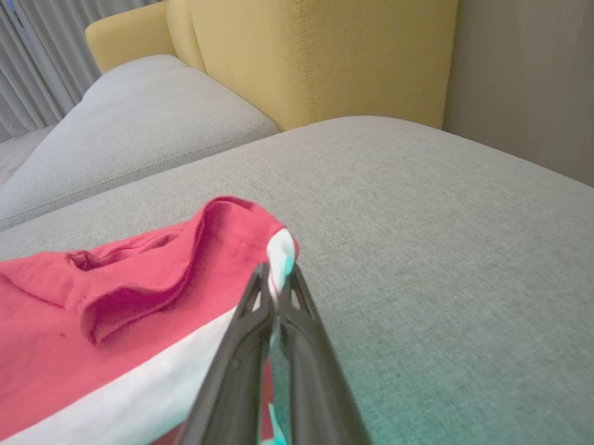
What distance separates the yellow backrest at column 309, row 56 from the camera?
[a] 494mm [b] 1075mm
=> a
Which one is closer up, the surface at column 107, row 31 or the surface at column 275, row 118?
[a] the surface at column 107, row 31 [b] the surface at column 275, row 118
=> b
How far away from the viewer does the surface at column 303, row 134 sit?
[a] 204mm [b] 398mm
=> b
